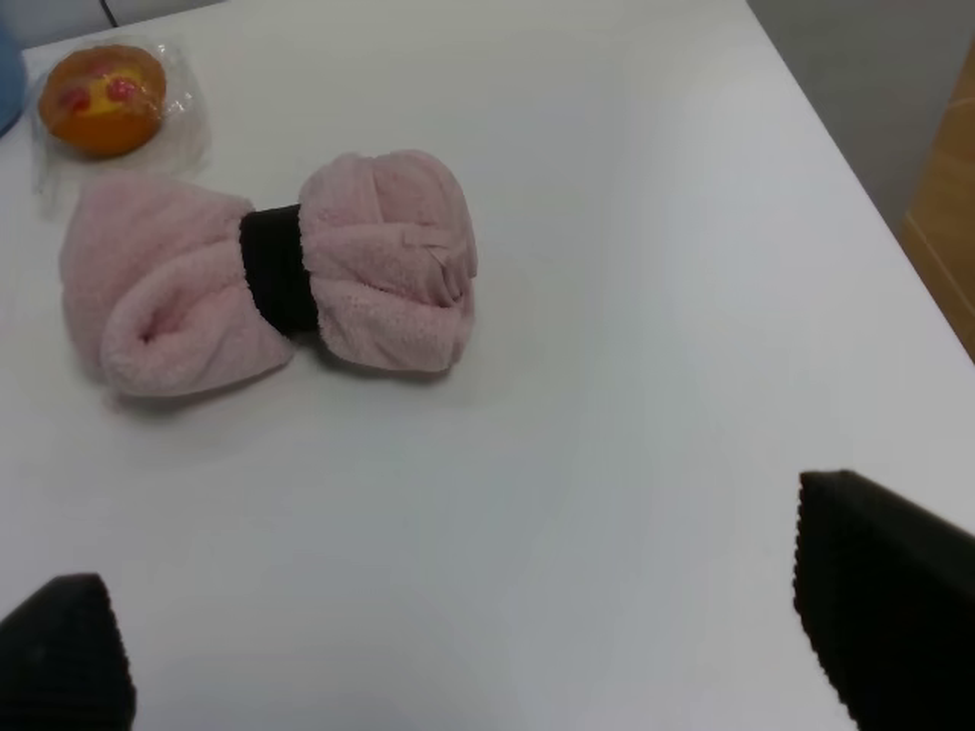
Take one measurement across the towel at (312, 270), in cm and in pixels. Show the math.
Actual span ≈ 17.2 cm
Endpoints: (63, 289), (476, 259)
Span in the image = sqrt((476 - 63)^2 + (289 - 259)^2) = 414 px
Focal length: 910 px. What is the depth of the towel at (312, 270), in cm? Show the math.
Depth = focal length * actual span / span in the image = 910 * 17.2 / 414 = 37.8 cm
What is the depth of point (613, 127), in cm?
50.6
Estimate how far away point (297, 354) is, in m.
0.425
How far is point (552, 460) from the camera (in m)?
0.379
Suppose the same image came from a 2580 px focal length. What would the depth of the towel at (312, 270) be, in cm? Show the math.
Depth = focal length * actual span / span in the image = 2580 * 17.2 / 414 = 107.2 cm
